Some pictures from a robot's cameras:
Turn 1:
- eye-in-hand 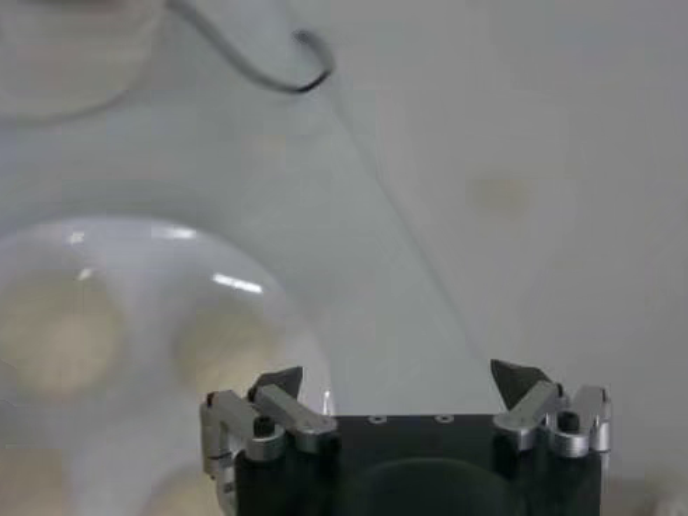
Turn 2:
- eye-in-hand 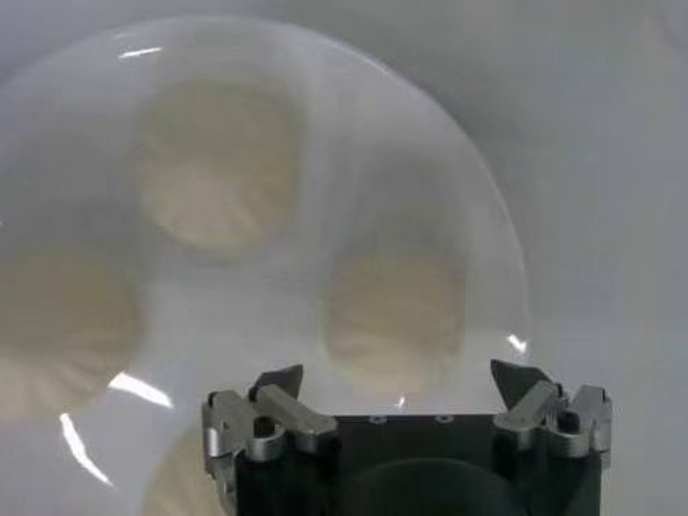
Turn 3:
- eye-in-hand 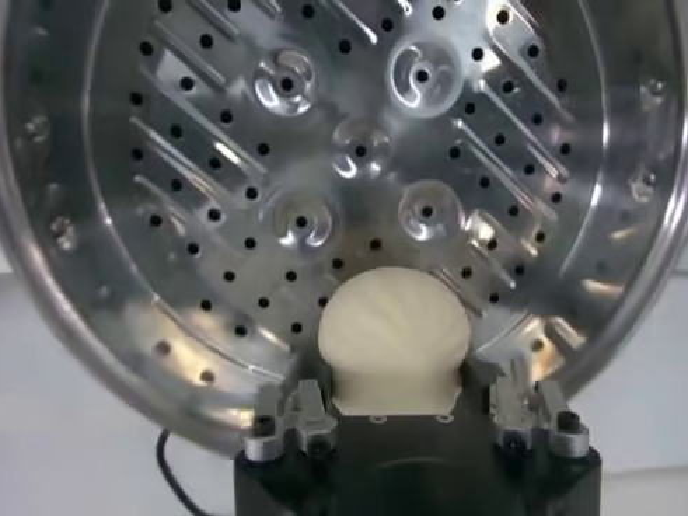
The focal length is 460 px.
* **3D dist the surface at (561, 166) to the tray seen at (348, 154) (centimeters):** 12.3
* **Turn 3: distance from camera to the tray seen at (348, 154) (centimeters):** 25.3
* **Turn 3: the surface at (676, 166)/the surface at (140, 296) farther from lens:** surface at (140, 296)
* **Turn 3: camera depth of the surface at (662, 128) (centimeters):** 20.5
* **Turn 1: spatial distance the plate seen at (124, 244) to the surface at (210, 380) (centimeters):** 12.9
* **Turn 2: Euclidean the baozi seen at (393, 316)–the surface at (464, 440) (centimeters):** 12.2
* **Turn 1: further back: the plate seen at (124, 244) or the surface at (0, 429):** plate seen at (124, 244)
